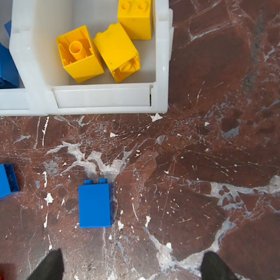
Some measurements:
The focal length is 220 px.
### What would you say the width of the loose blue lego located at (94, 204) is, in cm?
3 centimeters

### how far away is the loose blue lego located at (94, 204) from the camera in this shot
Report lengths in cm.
22 centimeters

